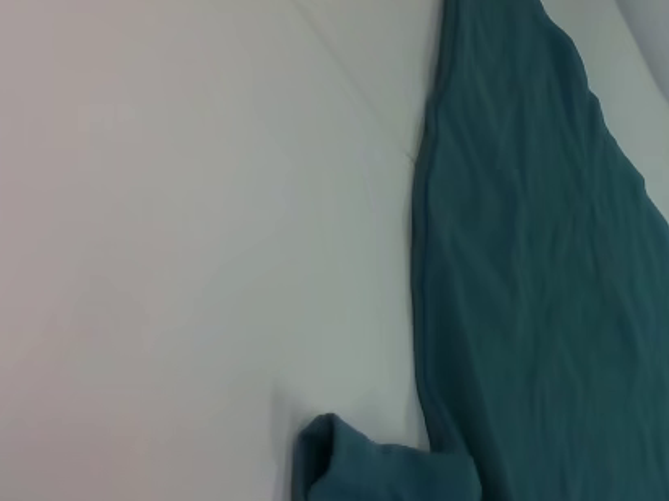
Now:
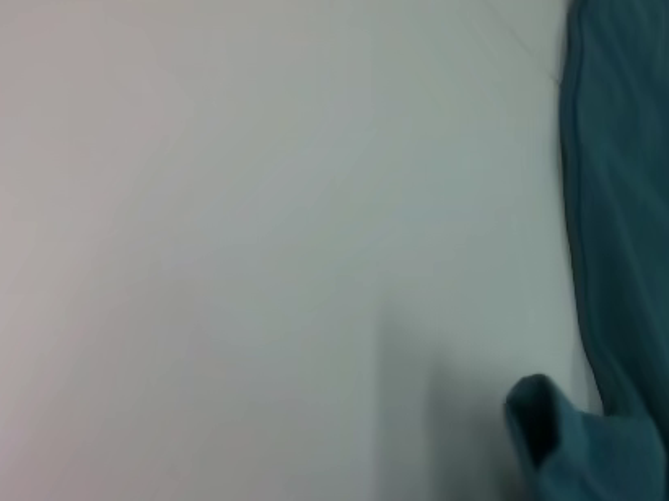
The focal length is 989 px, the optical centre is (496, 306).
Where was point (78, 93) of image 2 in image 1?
[16, 137]
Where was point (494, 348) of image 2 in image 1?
[341, 387]
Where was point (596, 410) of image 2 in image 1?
[424, 447]
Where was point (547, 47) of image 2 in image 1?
[407, 131]
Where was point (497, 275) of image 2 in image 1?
[349, 324]
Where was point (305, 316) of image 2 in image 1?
[186, 343]
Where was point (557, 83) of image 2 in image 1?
[413, 163]
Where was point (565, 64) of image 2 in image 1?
[421, 147]
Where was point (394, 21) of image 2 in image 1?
[278, 97]
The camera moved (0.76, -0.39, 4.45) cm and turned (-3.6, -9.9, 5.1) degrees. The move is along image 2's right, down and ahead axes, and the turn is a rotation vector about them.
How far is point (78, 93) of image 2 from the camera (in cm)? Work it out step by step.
Match in image 1: (16, 137)
Lens distortion: small
Without the rotation = (16, 137) rotated by (3.6, 9.9, -5.1) degrees = (194, 119)
Parallax in x = 194 - 78 = 116 px
Pixels from centre = 194 - 496 = -302 px
Depth = (focal length × move right - pixels from centre × move ahead) / parallax = (989 × 0.76 - (-302) × 4.45) / 116 = (751.64 - (-1343.9)) / 116 = 2095.54 / 116 = 18.1 cm
